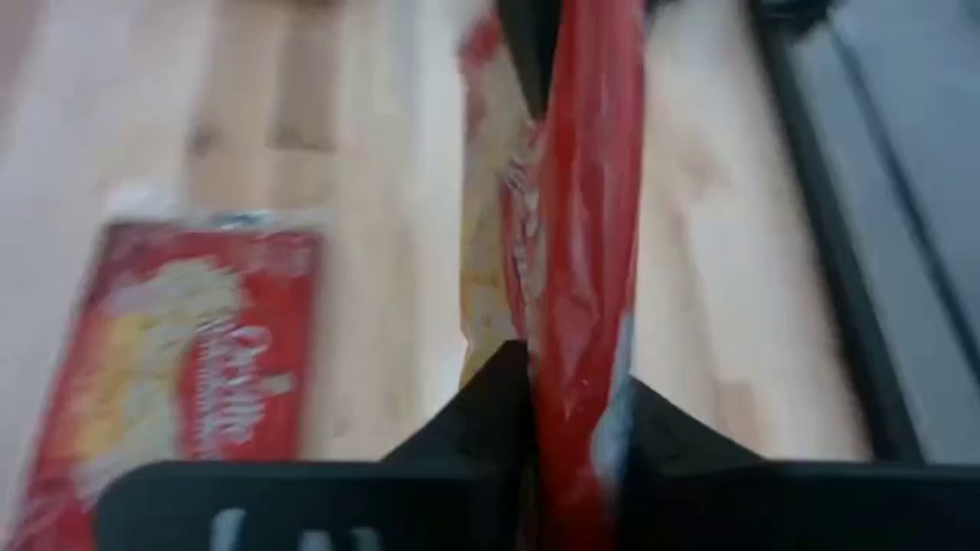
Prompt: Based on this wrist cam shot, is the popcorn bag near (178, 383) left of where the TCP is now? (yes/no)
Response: Yes.

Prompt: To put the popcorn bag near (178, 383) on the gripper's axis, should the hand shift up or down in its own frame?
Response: down

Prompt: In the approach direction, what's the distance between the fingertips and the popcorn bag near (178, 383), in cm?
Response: 10.2

